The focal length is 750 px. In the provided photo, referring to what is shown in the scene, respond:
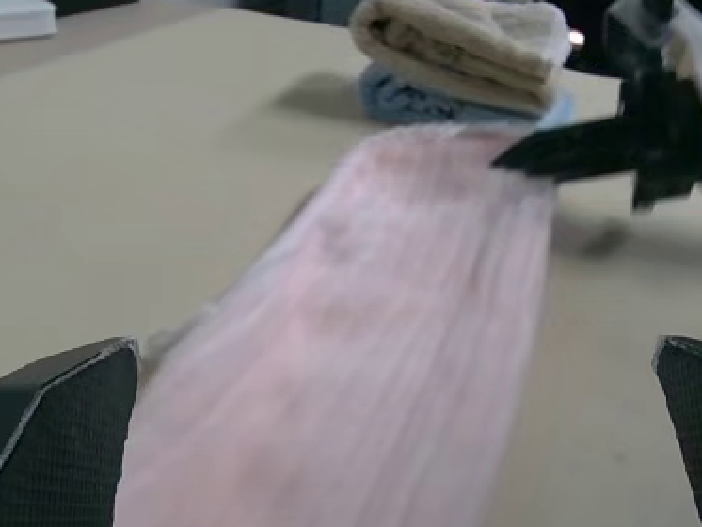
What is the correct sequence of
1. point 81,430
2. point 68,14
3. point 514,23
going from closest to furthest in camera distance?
point 81,430 < point 514,23 < point 68,14

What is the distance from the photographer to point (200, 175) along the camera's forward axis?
17.24 inches

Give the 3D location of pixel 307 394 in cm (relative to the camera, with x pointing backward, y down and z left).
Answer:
(-25.6, 4.6, 1.5)

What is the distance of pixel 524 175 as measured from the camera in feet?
1.319

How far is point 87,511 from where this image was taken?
81mm

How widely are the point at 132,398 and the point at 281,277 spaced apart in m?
0.212

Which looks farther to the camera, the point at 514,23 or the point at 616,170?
the point at 514,23

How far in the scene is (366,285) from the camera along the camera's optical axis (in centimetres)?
31.9

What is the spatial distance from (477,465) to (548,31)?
418 millimetres

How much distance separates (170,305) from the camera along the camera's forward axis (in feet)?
1.002

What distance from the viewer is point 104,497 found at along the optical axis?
8.7 centimetres

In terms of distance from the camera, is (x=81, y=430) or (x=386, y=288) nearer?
(x=81, y=430)

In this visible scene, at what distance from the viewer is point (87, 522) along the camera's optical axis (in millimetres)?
81

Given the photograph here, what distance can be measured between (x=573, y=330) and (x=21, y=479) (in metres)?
0.289

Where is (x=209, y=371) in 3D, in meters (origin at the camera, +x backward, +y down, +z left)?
(-0.257, 0.038, 0.049)

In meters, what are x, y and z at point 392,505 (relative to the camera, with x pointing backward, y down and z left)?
(-0.220, 0.073, -0.012)

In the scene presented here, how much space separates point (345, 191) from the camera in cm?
39.0

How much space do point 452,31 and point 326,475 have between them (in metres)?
0.383

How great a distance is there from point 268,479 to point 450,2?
46.8 cm

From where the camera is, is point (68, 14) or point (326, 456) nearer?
point (326, 456)

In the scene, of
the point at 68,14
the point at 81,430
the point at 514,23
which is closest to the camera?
the point at 81,430

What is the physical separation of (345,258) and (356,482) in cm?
12.9

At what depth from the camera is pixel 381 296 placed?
312mm
